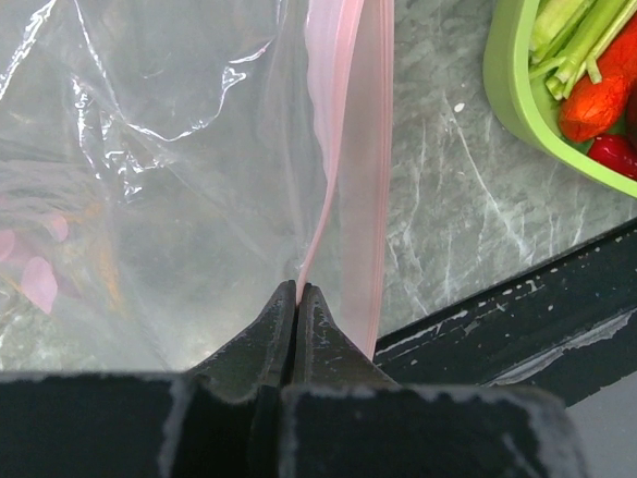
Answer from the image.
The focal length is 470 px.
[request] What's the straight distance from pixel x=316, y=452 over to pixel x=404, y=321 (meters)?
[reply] 0.326 m
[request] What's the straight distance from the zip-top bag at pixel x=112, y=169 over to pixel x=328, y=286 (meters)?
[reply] 0.162 m
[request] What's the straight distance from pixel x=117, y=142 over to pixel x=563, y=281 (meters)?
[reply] 0.340 m
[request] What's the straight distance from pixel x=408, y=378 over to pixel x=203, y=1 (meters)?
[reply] 0.296 m
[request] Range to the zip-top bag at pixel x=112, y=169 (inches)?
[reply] Somewhere near 11.7 in.
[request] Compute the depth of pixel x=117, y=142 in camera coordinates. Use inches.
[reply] Roughly 11.7 in from the viewpoint.
